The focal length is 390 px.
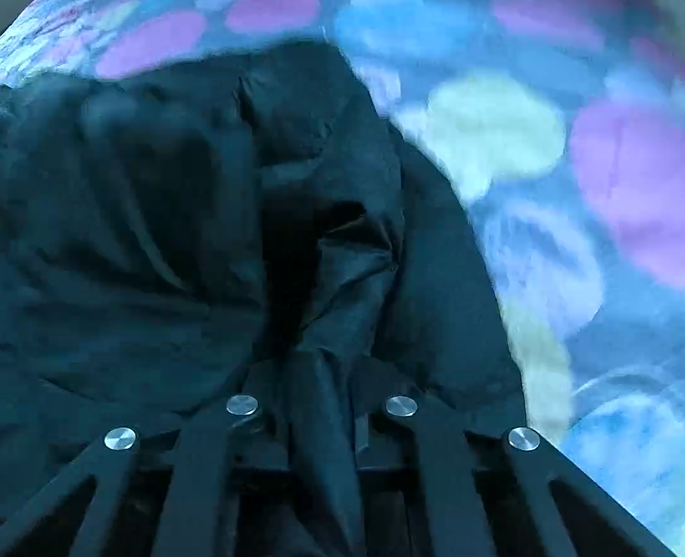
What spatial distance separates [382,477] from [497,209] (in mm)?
177

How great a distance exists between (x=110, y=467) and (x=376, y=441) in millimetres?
52

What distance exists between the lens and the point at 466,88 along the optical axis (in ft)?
0.86

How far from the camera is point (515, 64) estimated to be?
10.73 inches

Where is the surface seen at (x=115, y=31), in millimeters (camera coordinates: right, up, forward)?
(-334, 355, 419)

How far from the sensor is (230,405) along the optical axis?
7.8 centimetres

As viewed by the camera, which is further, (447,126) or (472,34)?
(472,34)

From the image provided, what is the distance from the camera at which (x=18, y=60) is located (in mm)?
470

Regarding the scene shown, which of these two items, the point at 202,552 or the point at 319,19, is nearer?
the point at 202,552

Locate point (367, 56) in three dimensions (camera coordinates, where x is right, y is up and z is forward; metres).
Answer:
(0.023, 0.188, 0.295)

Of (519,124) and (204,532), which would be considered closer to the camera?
(204,532)

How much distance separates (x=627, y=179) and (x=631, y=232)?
0.04 metres

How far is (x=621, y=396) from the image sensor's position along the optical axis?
15.0 cm

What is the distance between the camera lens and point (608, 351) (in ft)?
0.53

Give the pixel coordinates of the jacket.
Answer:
(101, 256)

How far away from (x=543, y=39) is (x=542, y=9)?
95 mm

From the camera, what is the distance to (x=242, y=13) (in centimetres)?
37.5

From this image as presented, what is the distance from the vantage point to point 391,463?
0.07 meters
